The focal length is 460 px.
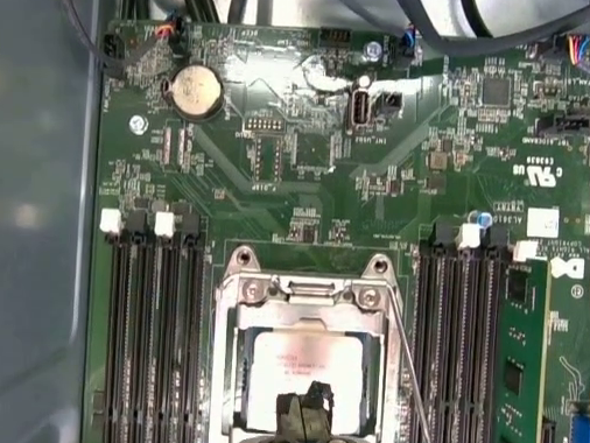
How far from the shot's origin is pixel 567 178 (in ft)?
0.65

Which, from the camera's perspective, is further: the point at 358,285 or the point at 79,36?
the point at 358,285

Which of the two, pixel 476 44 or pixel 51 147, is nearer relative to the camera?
pixel 51 147

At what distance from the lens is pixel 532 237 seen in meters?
0.20

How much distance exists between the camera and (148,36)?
171mm

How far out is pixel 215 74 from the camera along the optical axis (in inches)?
7.30

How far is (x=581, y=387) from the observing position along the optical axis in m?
0.20

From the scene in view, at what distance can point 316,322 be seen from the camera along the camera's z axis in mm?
185

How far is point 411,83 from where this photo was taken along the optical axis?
195 millimetres

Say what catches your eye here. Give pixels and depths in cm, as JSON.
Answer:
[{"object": "thin lever", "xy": [409, 366], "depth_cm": 19.1}, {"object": "cpu", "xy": [303, 361], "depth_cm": 18.3}]

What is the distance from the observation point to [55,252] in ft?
0.53

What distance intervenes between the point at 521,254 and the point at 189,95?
14.3 cm

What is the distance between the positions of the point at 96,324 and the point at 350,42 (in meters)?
0.16

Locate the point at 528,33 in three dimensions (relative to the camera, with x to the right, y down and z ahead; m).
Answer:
(0.093, -0.075, 0.187)

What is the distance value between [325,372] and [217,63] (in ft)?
0.44

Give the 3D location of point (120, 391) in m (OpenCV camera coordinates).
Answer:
(-0.072, 0.070, 0.187)

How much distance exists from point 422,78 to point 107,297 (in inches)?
6.27
